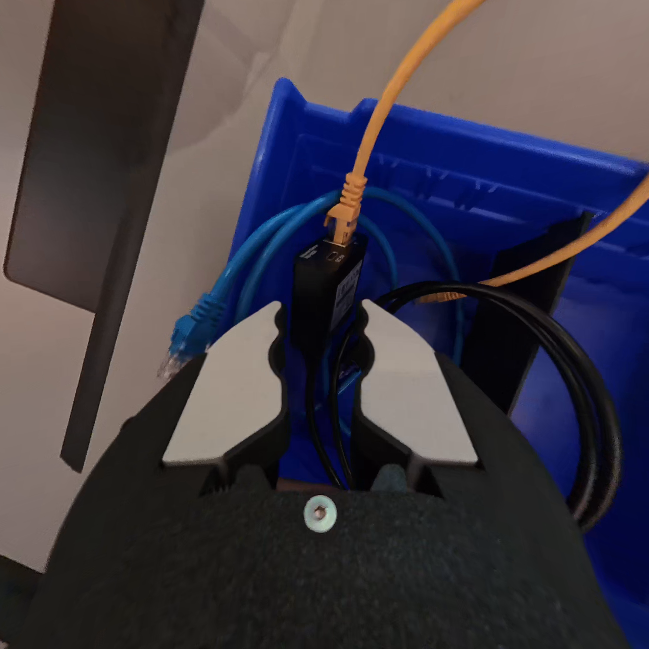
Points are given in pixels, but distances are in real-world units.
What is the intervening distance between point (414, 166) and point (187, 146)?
0.605 ft

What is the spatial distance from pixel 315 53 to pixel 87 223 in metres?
0.23

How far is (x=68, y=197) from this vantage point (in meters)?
0.23

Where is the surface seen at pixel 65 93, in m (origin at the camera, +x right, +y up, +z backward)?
(-0.208, 0.186, -0.219)

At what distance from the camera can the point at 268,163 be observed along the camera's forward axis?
11.5cm

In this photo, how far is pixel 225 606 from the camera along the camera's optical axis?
0.04m

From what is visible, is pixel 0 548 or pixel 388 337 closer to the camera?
pixel 388 337

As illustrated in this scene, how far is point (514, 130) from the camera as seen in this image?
0.626ft

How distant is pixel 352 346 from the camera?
174 millimetres

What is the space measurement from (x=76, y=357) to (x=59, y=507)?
0.15m

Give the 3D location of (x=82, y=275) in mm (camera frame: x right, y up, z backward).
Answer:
(-208, 42, -234)

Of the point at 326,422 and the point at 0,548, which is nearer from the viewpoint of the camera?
the point at 326,422

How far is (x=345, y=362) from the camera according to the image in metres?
0.19

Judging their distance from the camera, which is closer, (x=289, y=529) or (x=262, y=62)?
(x=289, y=529)

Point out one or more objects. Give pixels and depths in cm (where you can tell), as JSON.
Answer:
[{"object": "blue plastic bin", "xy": [526, 196], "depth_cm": 13.0}, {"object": "slim black box switch", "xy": [325, 291], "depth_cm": 12.2}, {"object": "orange ethernet cord", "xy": [372, 133]}]

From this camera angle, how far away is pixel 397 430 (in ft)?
0.22

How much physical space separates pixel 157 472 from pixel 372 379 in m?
0.06

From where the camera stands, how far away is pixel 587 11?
179 millimetres
